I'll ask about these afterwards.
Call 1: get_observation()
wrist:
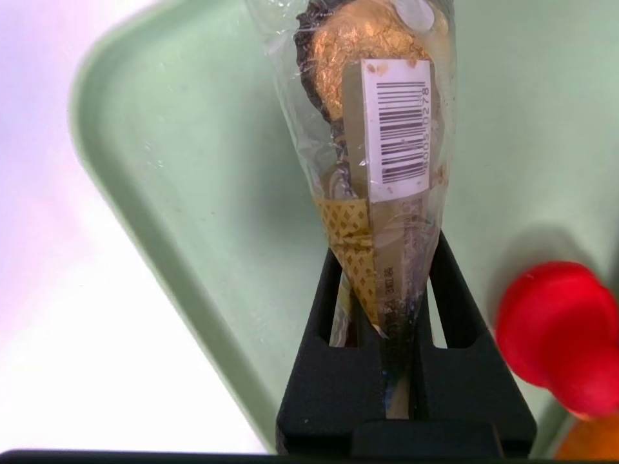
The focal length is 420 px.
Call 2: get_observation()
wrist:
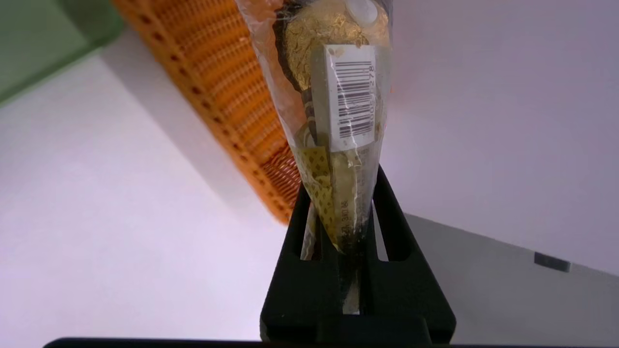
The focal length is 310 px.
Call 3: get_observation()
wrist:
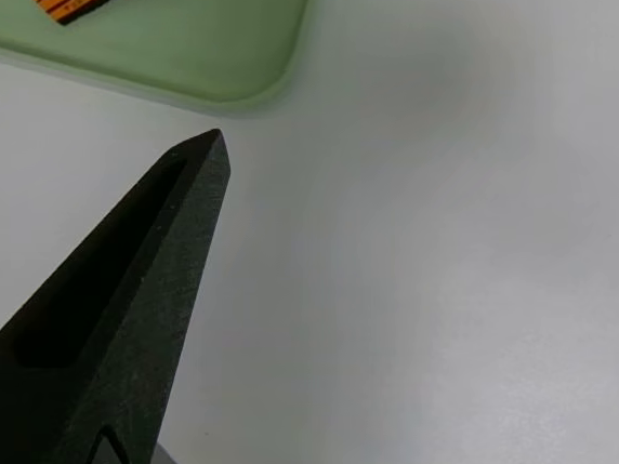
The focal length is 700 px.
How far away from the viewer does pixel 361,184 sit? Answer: 0.320 m from the camera.
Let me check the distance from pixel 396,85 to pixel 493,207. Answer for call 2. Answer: Looks like 0.213 m.
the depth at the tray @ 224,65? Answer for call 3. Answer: It's 0.327 m away.
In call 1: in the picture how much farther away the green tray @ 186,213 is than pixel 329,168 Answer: About 0.091 m further away.
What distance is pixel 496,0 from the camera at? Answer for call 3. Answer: Roughly 0.307 m from the viewpoint.
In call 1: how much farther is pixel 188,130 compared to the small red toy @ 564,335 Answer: That's about 0.021 m.
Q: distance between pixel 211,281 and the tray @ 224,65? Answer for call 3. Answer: They're about 0.098 m apart.
